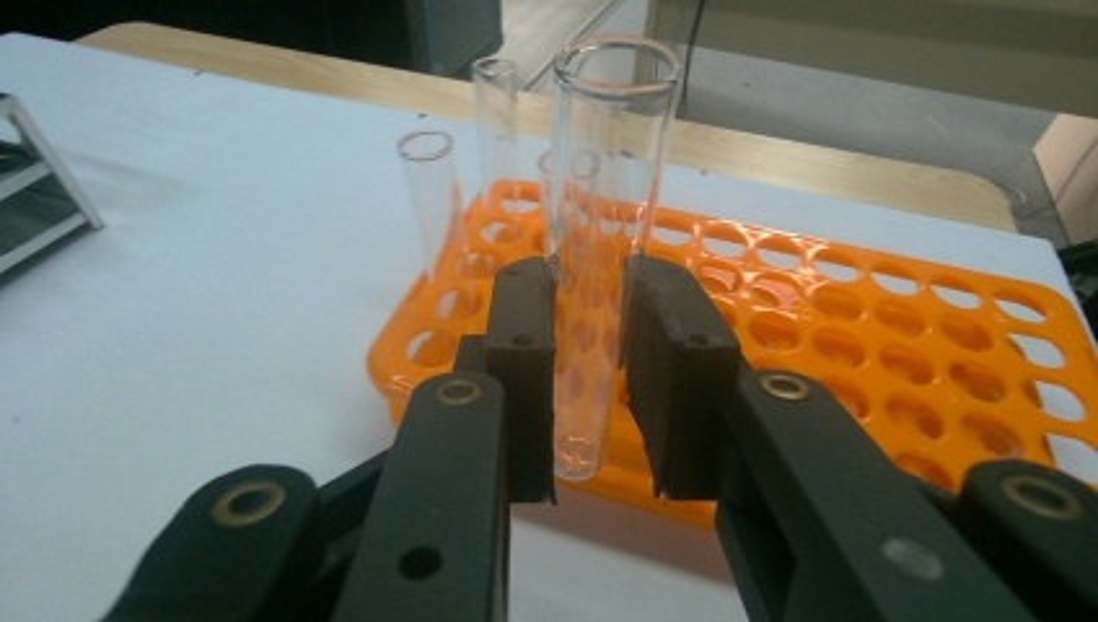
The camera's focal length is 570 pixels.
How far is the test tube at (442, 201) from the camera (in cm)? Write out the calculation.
Actual size ≈ 1.3 cm
Edges: (416, 208), (459, 198)
Apparent size = √((459 − 416)² + (208 − 198)²) = 44 px
Distance = focal length × actual size ÷ apparent size = 570 × 1.3 ÷ 44 = 16.8 cm
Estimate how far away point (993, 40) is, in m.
1.14
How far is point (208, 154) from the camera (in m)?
0.36
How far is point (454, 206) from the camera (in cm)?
17.0
